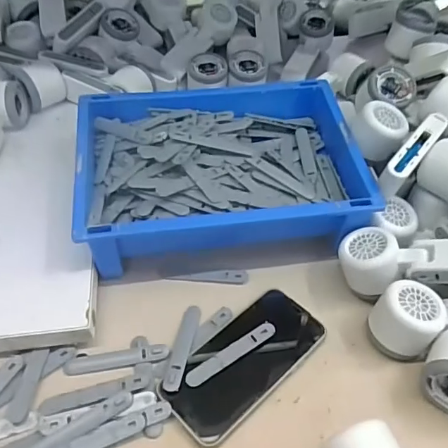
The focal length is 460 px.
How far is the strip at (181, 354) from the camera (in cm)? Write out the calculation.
Edge pixels: (195, 305), (168, 392)
Actual size ≈ 8.7 cm
Apparent size = √((195 − 168)² + (392 − 305)²) = 91 px
Distance = focal length × actual size / apparent size = 460 × 8.7 / 91 = 44.0 cm
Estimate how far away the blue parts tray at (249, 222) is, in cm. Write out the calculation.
Edge pixels: (72, 218), (382, 197)
Actual size ≈ 35.8 cm
Apparent size = √((382 − 72)² + (218 − 197)²) = 311 px
Distance = focal length × actual size / apparent size = 460 × 35.8 / 311 = 53.0 cm
